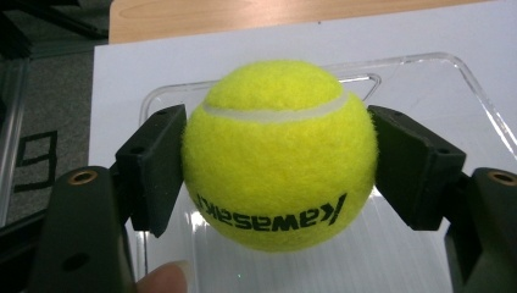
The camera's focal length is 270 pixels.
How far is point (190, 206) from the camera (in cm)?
16.9
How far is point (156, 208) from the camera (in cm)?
8.1
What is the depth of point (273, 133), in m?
0.078
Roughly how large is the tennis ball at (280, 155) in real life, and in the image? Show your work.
True size ≈ 6.9 cm
Edges: (182, 155), (376, 155)
Size in the image = 376 - 182 = 194 px
